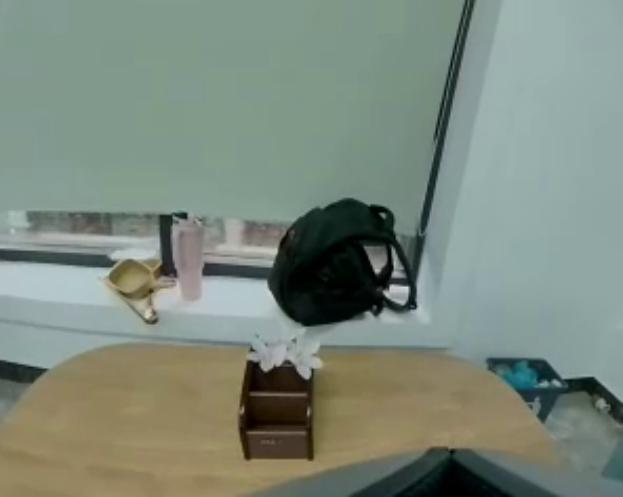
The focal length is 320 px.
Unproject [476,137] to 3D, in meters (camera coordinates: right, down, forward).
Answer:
(0.444, -0.334, 0.814)

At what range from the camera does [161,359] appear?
66.4cm

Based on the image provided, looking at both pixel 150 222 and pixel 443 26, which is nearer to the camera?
pixel 443 26

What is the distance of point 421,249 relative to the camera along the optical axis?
115.7 cm

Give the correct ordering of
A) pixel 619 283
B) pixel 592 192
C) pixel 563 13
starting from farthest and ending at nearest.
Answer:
pixel 619 283 → pixel 592 192 → pixel 563 13

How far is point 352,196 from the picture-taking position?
1.116 meters

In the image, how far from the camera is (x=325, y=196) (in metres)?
1.119

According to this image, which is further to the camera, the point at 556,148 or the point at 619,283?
the point at 619,283

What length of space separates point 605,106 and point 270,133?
3.684ft

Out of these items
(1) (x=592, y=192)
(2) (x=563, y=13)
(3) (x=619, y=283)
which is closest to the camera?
(2) (x=563, y=13)

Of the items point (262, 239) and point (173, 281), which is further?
point (262, 239)

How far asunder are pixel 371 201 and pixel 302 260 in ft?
1.274

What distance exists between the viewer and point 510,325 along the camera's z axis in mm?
954

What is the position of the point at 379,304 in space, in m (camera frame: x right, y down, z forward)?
(0.209, 0.175, 0.989)

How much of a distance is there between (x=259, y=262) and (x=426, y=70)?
36.07 inches

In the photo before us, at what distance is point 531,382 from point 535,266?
407 millimetres

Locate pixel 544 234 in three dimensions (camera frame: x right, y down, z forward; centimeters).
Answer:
(75.0, -7.0, 86.4)

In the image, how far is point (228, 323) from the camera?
998mm

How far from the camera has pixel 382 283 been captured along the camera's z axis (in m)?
1.165

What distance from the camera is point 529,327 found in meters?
0.954

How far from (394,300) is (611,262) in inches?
35.22

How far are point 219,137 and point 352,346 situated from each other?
2.604 feet

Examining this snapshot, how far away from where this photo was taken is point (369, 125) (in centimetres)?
105.0
